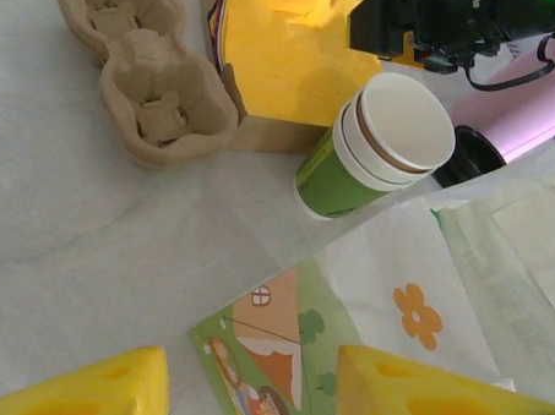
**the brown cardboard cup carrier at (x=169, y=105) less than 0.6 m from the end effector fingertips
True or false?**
true

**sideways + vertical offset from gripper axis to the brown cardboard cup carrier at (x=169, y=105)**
0.072 m left, 0.052 m down

